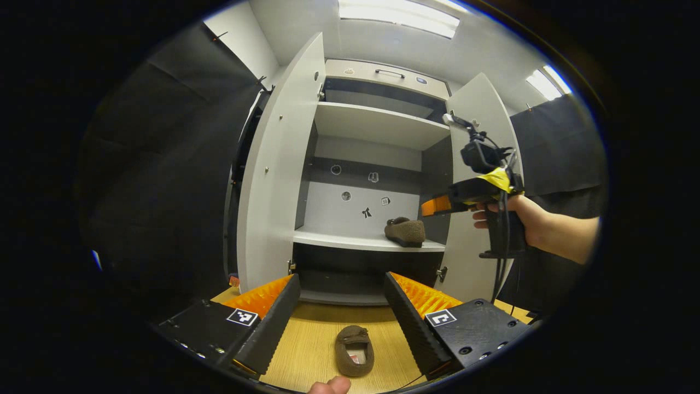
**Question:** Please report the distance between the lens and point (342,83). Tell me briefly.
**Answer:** Estimated at 20.8 inches.

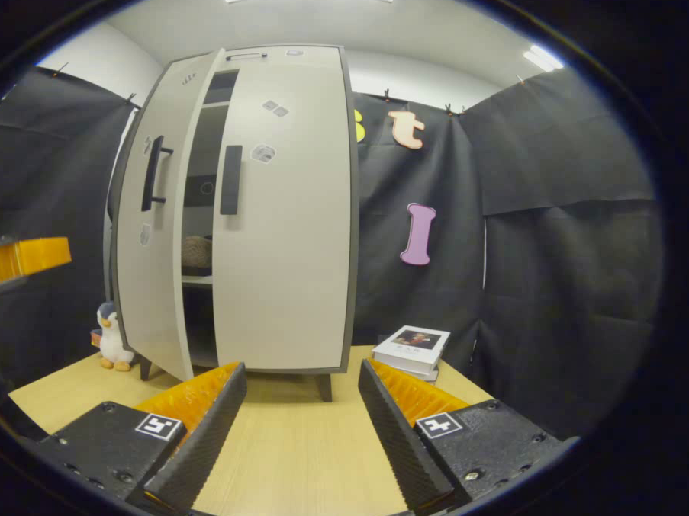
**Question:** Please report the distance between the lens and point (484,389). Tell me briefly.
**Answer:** Estimated at 37.1 inches.

